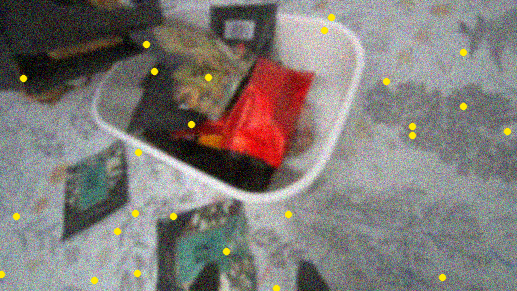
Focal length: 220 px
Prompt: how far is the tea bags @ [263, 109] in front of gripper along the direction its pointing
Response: Around 3.9 inches forward.

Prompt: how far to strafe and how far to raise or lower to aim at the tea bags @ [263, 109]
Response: Needs 0.1 inches to the right and 1.6 inches up to point at the tea bags @ [263, 109].

